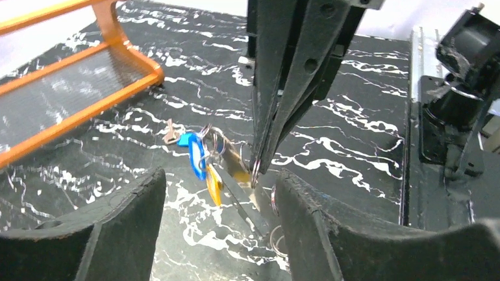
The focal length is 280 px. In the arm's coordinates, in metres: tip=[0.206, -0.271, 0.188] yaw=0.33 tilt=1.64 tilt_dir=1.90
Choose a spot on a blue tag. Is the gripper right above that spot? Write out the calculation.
Blue tag: pixel (182, 145)
Spot straight below the gripper: (224, 280)
Gap right in the picture ≈ -0.060 m
Gap up in the picture ≈ 0.177 m
Picture right, in the arm's axes = (cos(yaw), sin(yaw)) = (cos(0.33), sin(0.33)) = (0.946, 0.324)
Picture up, in the arm's axes = (-sin(yaw), cos(yaw)) = (-0.324, 0.946)
Move = gap right · picture right + gap up · picture up = -0.060 · (0.946, 0.324) + 0.177 · (-0.324, 0.946) = (-0.114, 0.148) m
New position = tip + move = (0.206, -0.271) + (-0.114, 0.148) = (0.092, -0.123) m
Length of the move = √((-0.114)² + 0.148²) = 0.187 m
Lined up (within 0.02 m)? 0.187 ≥ 0.02, so no
